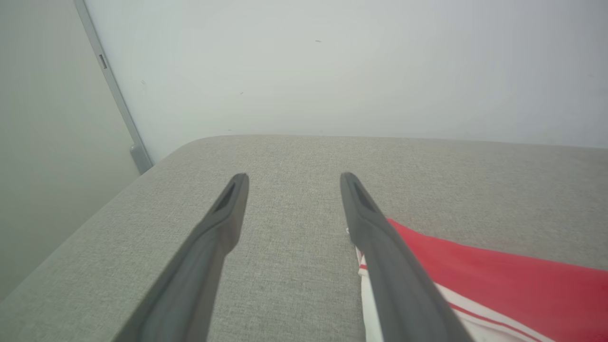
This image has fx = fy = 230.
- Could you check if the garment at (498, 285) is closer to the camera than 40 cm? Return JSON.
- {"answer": true}
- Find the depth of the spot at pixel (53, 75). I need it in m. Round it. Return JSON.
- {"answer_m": 0.53}
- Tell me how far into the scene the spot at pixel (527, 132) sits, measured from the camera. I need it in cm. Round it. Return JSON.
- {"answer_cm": 55}
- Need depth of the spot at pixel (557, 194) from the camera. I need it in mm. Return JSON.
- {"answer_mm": 273}
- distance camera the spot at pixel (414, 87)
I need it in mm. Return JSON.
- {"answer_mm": 546}
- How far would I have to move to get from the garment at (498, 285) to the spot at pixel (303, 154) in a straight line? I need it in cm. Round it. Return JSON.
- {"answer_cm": 29}
